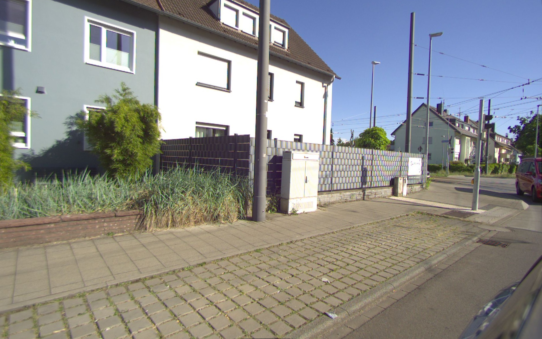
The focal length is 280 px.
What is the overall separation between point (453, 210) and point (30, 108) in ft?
44.6

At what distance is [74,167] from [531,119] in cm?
7573

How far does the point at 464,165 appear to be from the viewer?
42.1 meters

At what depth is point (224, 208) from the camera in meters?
6.00

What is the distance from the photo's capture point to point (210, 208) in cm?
582

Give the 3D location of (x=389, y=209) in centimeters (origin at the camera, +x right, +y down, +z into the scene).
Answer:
(368, 124, 843)

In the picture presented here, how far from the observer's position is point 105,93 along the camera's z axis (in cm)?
937

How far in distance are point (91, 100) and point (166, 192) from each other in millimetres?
6396

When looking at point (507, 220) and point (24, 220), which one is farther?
point (507, 220)

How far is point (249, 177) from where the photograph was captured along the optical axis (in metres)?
6.80

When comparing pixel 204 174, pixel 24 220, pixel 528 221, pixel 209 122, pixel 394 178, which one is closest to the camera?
pixel 24 220

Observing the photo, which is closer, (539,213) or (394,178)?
(539,213)

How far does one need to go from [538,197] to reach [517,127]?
58.3 metres

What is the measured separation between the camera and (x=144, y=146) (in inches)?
342

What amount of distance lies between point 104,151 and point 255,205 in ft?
17.1

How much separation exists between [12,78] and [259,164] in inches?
318

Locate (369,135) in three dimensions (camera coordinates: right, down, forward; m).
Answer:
(6.41, -1.84, 17.56)

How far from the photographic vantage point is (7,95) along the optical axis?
706 cm

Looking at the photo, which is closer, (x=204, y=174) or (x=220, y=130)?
(x=204, y=174)

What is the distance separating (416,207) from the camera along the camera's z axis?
29.4ft

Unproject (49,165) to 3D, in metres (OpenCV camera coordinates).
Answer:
(-7.00, -0.04, 9.01)

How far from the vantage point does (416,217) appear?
7644 millimetres

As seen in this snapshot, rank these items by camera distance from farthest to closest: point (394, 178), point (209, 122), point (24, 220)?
point (209, 122) > point (394, 178) > point (24, 220)
